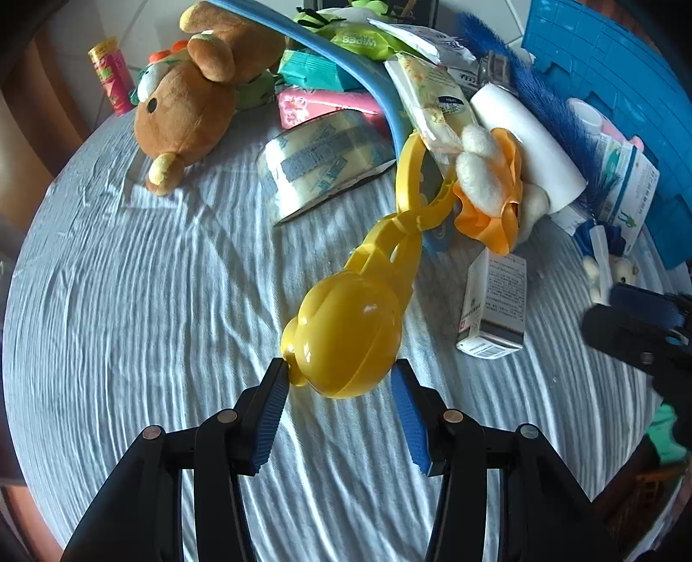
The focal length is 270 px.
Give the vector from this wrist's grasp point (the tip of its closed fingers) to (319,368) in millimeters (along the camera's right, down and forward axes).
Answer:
(-8, -8, -36)

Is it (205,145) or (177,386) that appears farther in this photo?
(205,145)

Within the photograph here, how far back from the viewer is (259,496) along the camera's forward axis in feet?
0.367

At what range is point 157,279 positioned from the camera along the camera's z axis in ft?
0.538

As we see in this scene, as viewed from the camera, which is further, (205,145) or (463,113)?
(205,145)

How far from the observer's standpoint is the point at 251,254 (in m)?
0.170

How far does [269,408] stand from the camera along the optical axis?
84 mm

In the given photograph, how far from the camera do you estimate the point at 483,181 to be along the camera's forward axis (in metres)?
0.107

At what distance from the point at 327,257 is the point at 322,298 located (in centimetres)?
7.5

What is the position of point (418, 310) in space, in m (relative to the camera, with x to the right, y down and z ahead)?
(0.046, 0.009, 0.155)

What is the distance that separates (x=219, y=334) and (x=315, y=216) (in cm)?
10.2

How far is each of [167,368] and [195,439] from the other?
104 mm

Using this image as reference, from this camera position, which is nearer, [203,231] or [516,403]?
[516,403]

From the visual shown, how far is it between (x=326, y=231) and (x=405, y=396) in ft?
0.401

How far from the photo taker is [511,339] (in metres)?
0.117

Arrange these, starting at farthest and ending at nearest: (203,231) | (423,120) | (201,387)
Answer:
(203,231), (201,387), (423,120)

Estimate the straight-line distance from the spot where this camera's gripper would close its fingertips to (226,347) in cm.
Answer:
7.0

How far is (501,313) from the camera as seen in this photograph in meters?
0.122

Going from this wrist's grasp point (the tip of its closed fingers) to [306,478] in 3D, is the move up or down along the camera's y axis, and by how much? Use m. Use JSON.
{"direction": "down", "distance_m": 0.063}

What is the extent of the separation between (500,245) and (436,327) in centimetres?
6.1

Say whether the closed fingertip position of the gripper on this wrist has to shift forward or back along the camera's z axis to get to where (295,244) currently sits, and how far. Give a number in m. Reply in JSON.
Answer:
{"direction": "forward", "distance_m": 0.042}

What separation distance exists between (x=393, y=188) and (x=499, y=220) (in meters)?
0.096

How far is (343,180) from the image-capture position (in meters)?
0.144

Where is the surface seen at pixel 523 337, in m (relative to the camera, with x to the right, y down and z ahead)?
(0.098, 0.023, 0.118)

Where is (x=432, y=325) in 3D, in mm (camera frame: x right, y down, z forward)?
(54, 18, 151)

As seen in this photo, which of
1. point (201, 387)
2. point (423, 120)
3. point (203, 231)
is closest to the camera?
point (423, 120)

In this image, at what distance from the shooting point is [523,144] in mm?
125
